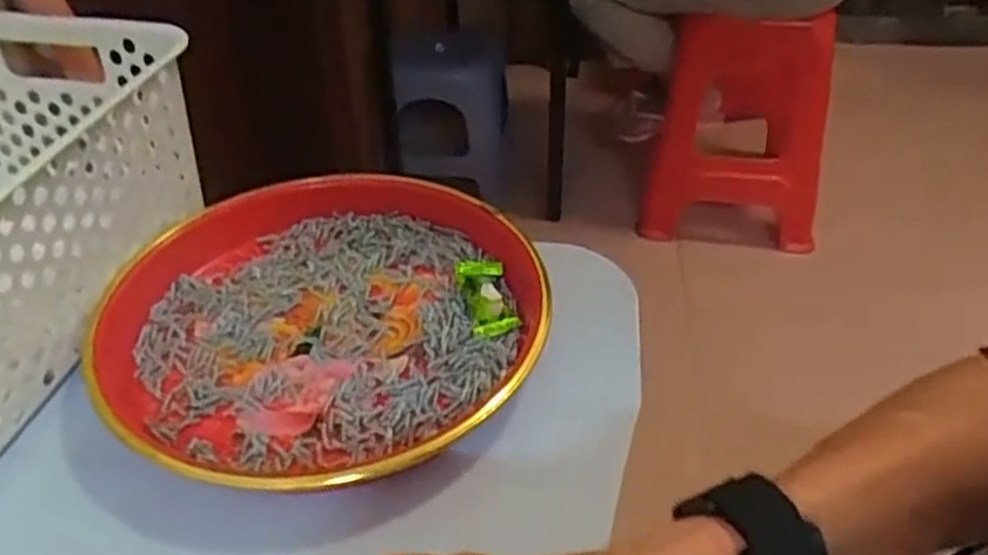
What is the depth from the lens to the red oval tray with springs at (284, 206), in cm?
41.2
